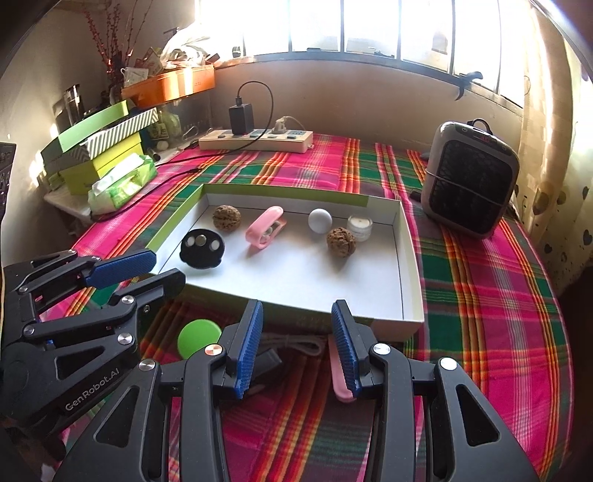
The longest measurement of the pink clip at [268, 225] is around 0.047 m.
